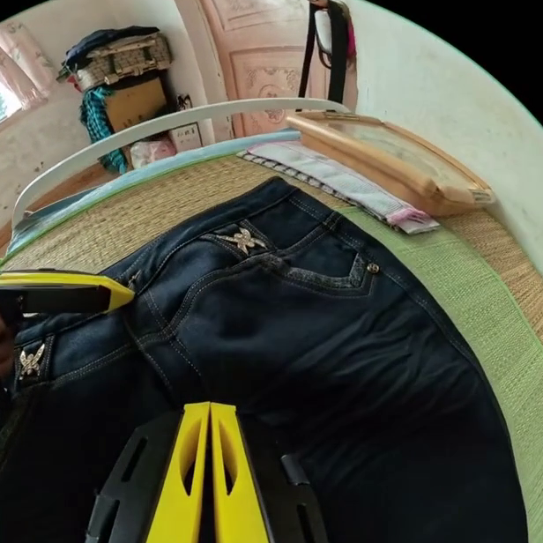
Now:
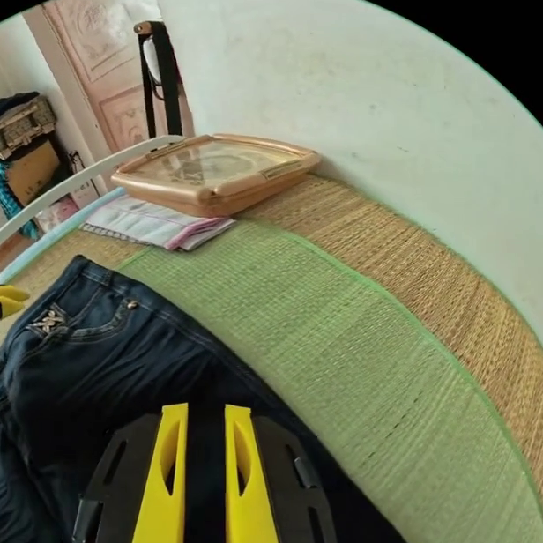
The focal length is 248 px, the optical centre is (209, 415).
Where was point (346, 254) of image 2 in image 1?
[526, 309]
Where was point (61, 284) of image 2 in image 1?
[255, 200]
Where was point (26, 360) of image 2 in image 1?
[218, 283]
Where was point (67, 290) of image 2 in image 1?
[266, 211]
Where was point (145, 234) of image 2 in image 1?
[353, 192]
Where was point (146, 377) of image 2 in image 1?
[406, 372]
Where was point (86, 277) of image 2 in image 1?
[297, 207]
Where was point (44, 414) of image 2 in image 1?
[252, 374]
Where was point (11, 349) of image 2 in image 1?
[175, 260]
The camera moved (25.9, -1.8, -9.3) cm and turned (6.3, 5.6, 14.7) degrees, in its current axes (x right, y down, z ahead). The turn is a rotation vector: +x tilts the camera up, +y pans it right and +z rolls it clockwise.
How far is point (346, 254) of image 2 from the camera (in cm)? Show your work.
In image 1: (526, 309)
Lens distortion: too large to triangulate
Depth by eye ≈ 37.2 cm
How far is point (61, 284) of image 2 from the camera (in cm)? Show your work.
In image 1: (255, 200)
Lens distortion: too large to triangulate
Depth by eye ≈ 41.4 cm
